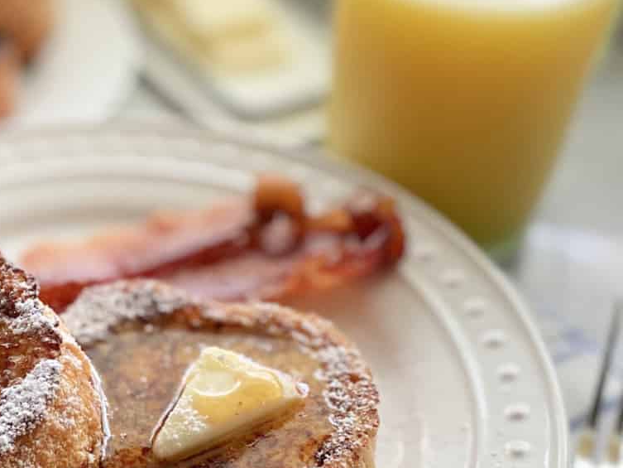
(1) What's your best estimate of how long the pat of butter at 222,402 is?
Solution: 3.7 cm
